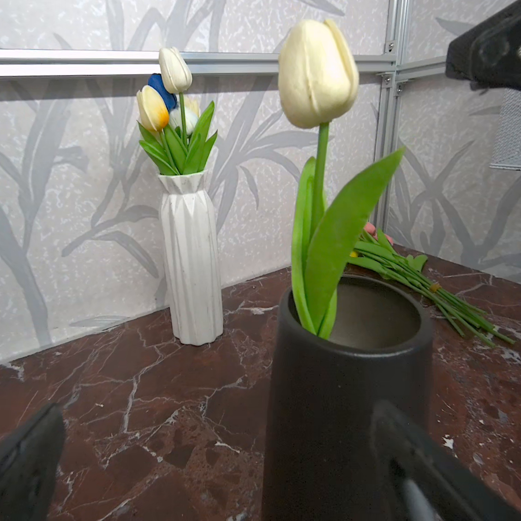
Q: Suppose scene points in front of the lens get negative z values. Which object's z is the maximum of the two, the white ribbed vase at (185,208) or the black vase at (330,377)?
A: The black vase.
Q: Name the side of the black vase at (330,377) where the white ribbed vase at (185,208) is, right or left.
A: Left.
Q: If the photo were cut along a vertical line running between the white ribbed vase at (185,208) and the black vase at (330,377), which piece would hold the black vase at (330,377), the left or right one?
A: Right.
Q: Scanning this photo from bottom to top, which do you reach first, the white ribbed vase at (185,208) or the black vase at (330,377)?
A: The black vase.
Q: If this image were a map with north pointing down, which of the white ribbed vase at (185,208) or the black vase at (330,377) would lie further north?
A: The black vase.
